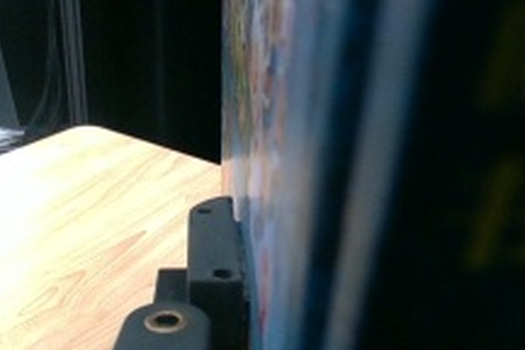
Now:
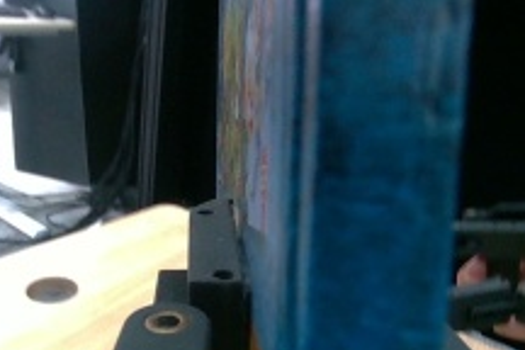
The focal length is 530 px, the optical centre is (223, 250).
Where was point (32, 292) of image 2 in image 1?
out of view
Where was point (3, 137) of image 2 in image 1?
out of view
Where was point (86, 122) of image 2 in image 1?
[4, 57]
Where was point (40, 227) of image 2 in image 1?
out of view
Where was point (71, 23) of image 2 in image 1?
out of view
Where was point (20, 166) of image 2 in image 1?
out of view
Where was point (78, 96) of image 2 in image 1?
out of view
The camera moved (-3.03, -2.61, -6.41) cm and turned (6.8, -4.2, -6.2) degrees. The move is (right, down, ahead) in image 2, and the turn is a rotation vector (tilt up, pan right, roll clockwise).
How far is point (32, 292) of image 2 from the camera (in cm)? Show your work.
In image 1: out of view, so can't triangulate
Depth ~ 50.5 cm
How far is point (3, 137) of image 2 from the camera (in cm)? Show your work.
In image 1: out of view, so can't triangulate
Depth ~ 236.8 cm
